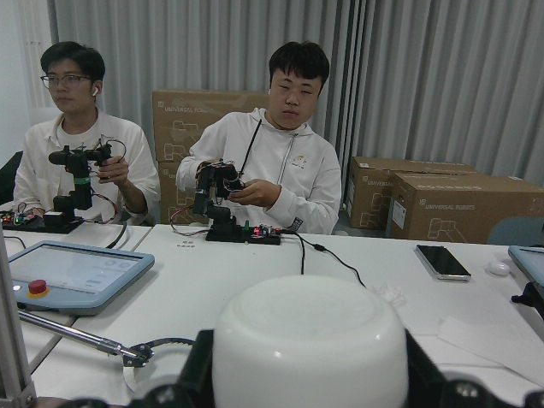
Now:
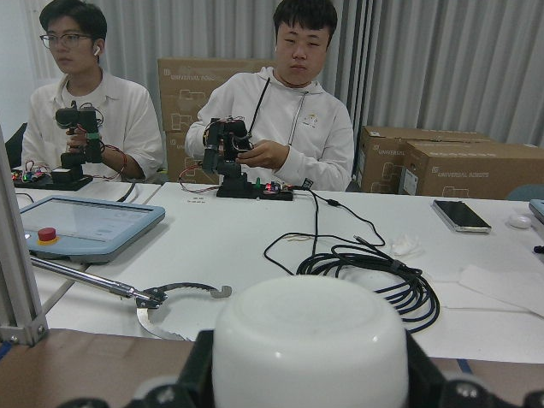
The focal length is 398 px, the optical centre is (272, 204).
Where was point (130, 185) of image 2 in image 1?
[121, 227]
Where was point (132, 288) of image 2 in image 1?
[119, 345]
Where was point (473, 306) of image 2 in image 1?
[450, 362]
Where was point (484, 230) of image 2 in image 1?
[464, 278]
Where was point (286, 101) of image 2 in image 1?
[277, 143]
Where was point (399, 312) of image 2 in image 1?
hidden
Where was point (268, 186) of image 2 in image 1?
[256, 229]
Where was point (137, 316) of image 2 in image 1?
[123, 374]
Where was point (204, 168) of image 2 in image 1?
[194, 212]
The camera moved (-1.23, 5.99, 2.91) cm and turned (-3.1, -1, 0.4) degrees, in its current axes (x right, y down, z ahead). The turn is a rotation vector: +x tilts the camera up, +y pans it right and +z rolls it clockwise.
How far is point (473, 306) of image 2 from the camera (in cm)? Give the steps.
In image 1: (450, 362)
Lens distortion: small
With the camera's turn undone = (450, 362) rotated by (3.1, 1, -0.4) degrees = (456, 337)
Disparity in y = 337 - 306 = 31 px
Pixels from centre = 337 - 204 = 133 px
Depth = (focal length × move down - pixels from centre × move ahead) / disparity = (398 × 5.99 - 133 × 2.91) / 31 = (2384.02 - 387.03) / 31 = 1996.99 / 31 = 64.4 cm
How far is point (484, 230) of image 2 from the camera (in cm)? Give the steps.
In image 1: (464, 278)
Lens distortion: small
With the camera's turn undone = (464, 278) rotated by (3.1, 1, -0.4) degrees = (471, 255)
Disparity in y = 255 - 230 = 25 px
Pixels from centre = 255 - 204 = 51 px
Depth = (focal length × move down - pixels from centre × move ahead) / disparity = (398 × 5.99 - 51 × 2.91) / 25 = (2384.02 - 148.41) / 25 = 2235.61 / 25 = 89.4 cm
